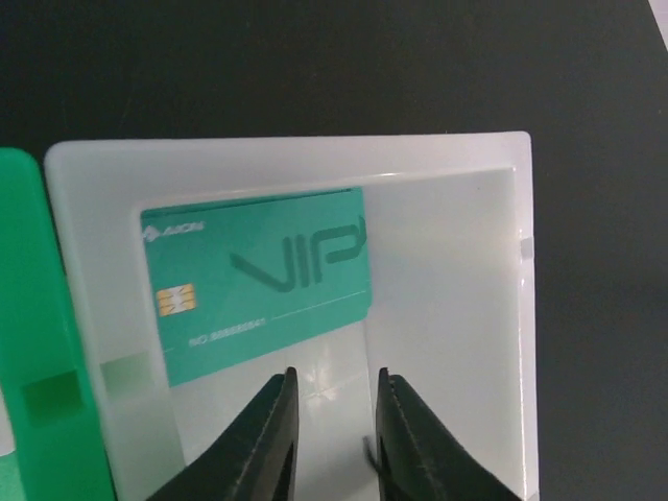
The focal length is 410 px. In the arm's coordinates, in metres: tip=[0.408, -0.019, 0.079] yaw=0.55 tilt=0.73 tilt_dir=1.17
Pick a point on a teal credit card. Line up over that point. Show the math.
Teal credit card: at (258, 276)
Where the gripper would land: (239, 340)
Offset right in the image ≈ 0.007 m
Offset up in the image ≈ 0.023 m
Image right, in the arm's axes = (cos(yaw), sin(yaw)) = (cos(0.55), sin(0.55)) = (0.853, 0.523)
Image up, in the arm's axes = (-sin(yaw), cos(yaw)) = (-0.523, 0.853)
Move = offset right × image right + offset up × image up = 0.007 × (0.853, 0.523) + 0.023 × (-0.523, 0.853) = (-0.006, 0.023) m
Target = tip + move = (0.408, -0.019) + (-0.006, 0.023) = (0.402, 0.004) m
Distance to move = √((-0.006)² + 0.023²) = 0.024 m
Lined up before moving (within 0.02 m)? 0.024 ≥ 0.02, so no
